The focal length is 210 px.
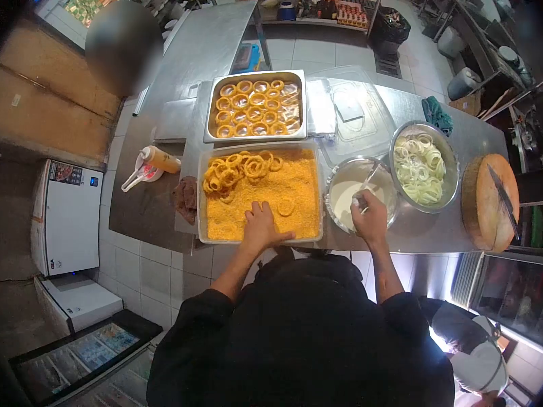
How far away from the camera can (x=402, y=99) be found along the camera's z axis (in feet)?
1.91

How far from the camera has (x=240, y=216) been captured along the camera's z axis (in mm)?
626

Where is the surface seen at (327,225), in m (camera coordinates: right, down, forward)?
(0.166, 0.065, 0.600)

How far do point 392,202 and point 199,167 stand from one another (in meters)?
0.58

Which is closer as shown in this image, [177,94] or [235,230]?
[235,230]

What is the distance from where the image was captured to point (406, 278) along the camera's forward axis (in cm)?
133.1

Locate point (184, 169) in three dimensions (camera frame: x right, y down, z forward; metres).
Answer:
(-0.305, -0.120, 0.682)

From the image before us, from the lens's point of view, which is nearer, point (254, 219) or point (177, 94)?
point (254, 219)

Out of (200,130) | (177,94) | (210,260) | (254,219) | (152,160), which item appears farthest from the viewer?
(210,260)

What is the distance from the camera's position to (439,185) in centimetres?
50.6

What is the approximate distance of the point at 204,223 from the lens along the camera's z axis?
2.057 ft

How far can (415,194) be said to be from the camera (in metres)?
0.53

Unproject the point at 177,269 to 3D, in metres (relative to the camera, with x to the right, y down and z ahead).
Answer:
(-0.816, 0.571, 1.606)

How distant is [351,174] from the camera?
0.56 m

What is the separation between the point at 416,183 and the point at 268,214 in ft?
1.58

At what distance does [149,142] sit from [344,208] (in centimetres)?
84.0

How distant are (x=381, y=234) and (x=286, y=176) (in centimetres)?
31.5

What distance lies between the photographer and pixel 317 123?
23.50 inches

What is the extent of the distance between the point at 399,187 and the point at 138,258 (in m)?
2.03

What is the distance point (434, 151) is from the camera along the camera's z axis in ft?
1.69

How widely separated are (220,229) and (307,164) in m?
0.33

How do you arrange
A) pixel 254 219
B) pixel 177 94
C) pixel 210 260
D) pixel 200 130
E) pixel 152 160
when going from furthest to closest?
pixel 210 260 → pixel 177 94 → pixel 200 130 → pixel 152 160 → pixel 254 219
